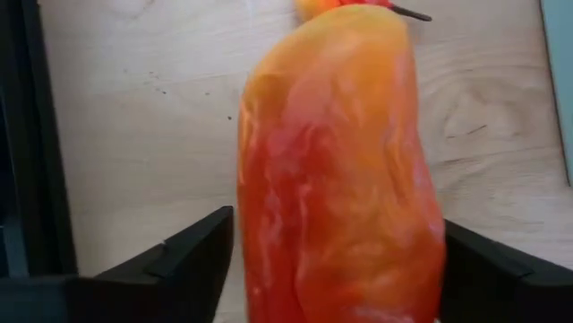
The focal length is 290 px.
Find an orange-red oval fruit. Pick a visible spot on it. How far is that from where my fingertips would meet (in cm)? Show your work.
Where the fingertips would meet: at (315, 215), depth ≈ 11.0 cm
Orange-red oval fruit: at (341, 180), depth ≈ 7.3 cm
Ahead = object depth - fingertip depth = 7.3 - 11.0 = -3.7 cm
Right of the fingertips ≈ 0.3 cm
Down from the fingertips ≈ -1.5 cm
Straight-line distance = √(ahead² + right² + down²) = √((-3.7)² + 0.3² + (-1.5)²) = 4.0 cm
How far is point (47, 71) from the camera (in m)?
0.115
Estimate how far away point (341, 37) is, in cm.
7.7
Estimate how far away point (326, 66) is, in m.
0.075
